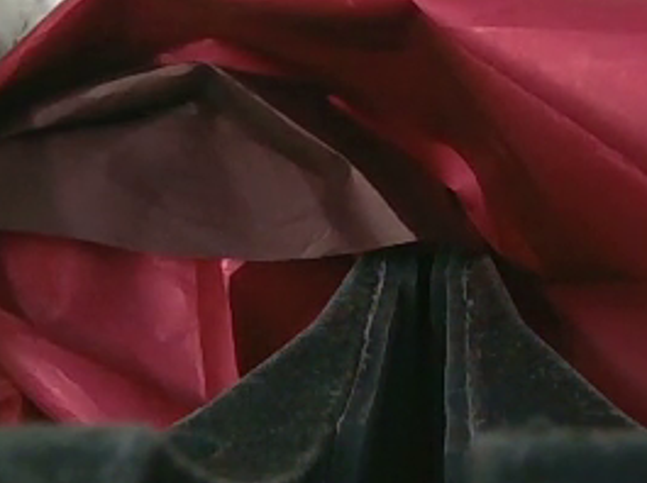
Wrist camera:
camera depth of the point at (633,181) (inches)	4
the point at (196,35) distance to camera (inches)	5
the point at (303,357) or the point at (274,308) in front	point at (303,357)
the point at (633,181)–the point at (196,35) distance (inches)	3
depth of the point at (169,274) (inches)	6
measured depth of the point at (267,303) (inches)	6
